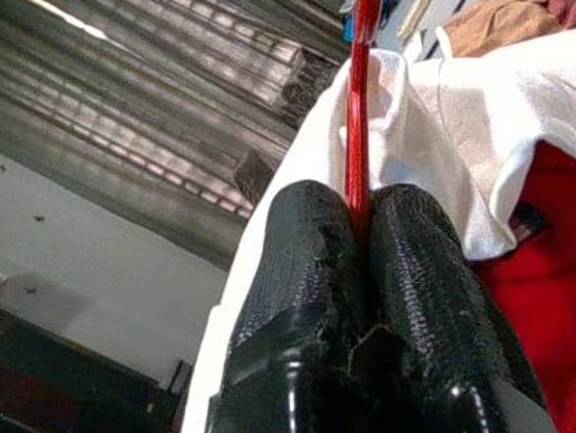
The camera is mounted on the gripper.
Can you estimate how far the spot at pixel (516, 176) is from the spot at pixel (547, 18)? (Unit: millimeters)

143

Checking: how far is the spot at pixel (499, 8) from my camera right now? (Unit: millimeters)

320

Estimate how far the spot at pixel (536, 397) lies from the spot at pixel (252, 318) in the physical scene. (Unit: millimeters)

32

